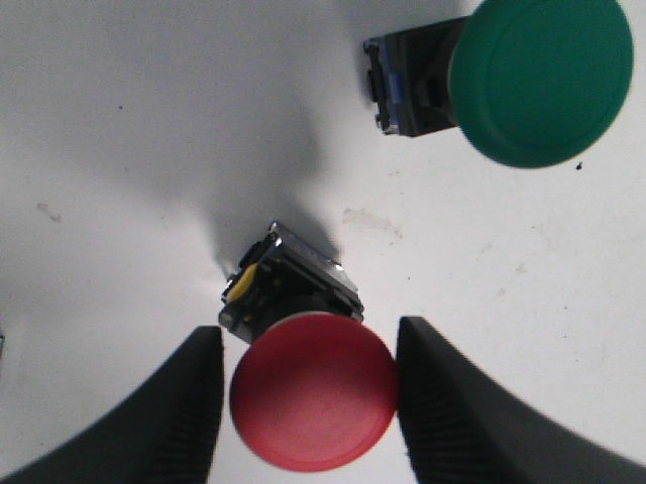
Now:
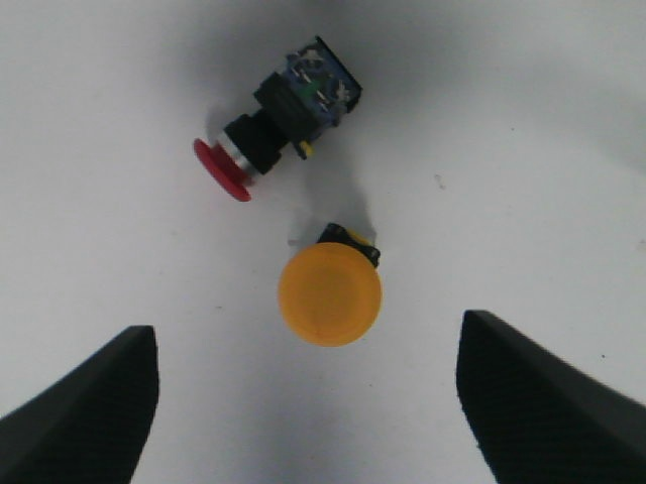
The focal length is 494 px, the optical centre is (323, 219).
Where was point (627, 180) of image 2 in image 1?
[324, 125]
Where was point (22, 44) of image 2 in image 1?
out of view
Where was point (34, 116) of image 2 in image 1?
out of view
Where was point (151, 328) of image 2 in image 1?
on the gripper
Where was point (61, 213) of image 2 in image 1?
out of view
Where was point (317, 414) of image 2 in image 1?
out of view
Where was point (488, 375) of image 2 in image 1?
on the gripper
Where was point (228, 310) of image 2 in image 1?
out of view
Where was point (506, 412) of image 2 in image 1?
on the gripper
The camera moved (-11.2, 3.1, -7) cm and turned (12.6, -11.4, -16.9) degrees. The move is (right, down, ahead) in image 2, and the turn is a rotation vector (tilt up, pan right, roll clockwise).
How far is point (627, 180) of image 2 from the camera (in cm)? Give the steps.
Match in image 1: (324, 125)
Lens distortion: small
With the camera's turn undone = (324, 125) rotated by (-12.6, 11.4, 16.9) degrees = (434, 252)
Shift in x = 434 - 627 = -193 px
Pixels from centre = 434 - 323 = 111 px
Depth = (focal length * move right - pixels from centre * move ahead) / shift = (494 * (-11.2) - 111 * (-7)) / (-193) = (-5532.8 - (-777)) / (-193) = -4755.8 / (-193) = 24.6 cm
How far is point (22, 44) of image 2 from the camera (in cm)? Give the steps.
Match in image 1: out of view, so can't triangulate
Depth by eye: about 27.3 cm
